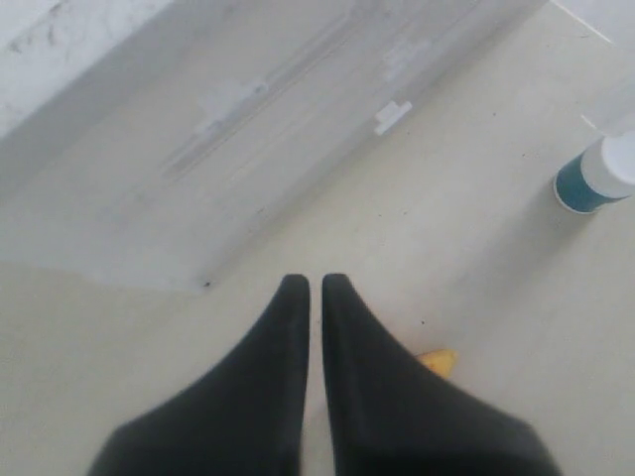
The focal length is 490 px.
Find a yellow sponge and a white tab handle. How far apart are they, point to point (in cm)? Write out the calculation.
Yellow sponge: at (439, 362), depth ≈ 30.5 cm
White tab handle: at (394, 116), depth ≈ 36.0 cm
Gap across the image ≈ 16.5 cm
Depth gap = 36.0 − 30.5 = 5.5 cm
Total distance = √(gap across the image² + depth gap²) = √(16.5² + 5.5²) = 17.4 cm
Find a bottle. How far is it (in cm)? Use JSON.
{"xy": [600, 178], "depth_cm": 27.6}
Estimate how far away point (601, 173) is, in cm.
27.4
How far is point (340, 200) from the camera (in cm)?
35.0
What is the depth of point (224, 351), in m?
0.34
